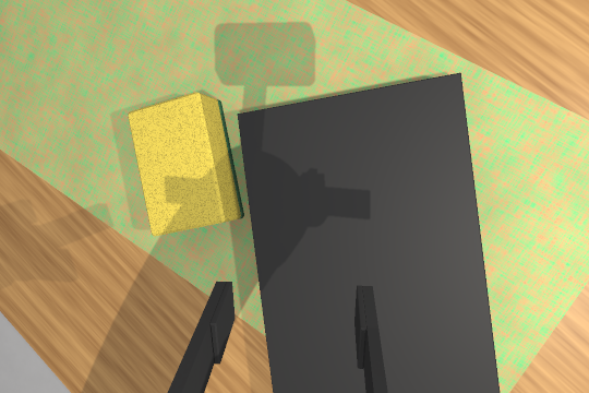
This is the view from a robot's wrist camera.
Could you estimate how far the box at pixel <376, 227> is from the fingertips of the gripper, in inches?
7.3in
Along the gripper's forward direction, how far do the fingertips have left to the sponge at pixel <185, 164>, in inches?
8.4in
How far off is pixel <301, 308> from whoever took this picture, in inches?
13.0in
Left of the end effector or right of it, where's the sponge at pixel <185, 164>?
left
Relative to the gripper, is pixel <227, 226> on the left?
yes
